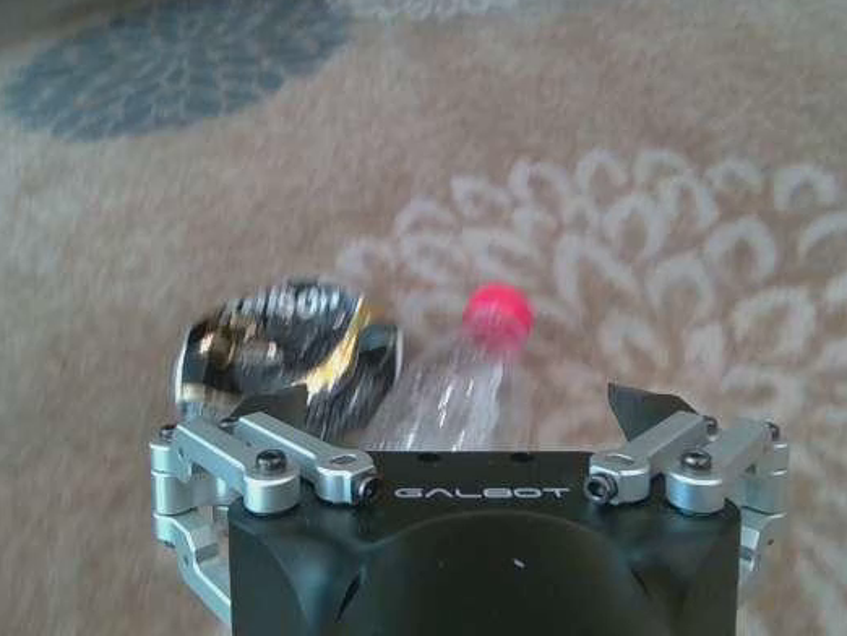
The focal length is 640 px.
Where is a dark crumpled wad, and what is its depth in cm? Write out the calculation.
Location: (278, 341)
Edge pixels: (185, 337), (398, 372)
Size in the image = sqrt((398 - 185)^2 + (372 - 337)^2) = 216 px
Actual size: about 10.0 cm
Depth = focal length * actual size / size in the image = 640 * 10.0 / 216 = 29.6 cm
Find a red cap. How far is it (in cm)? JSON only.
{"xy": [498, 313], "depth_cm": 29.3}
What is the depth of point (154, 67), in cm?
66.6
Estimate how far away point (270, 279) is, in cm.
38.9
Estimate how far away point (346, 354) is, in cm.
28.8
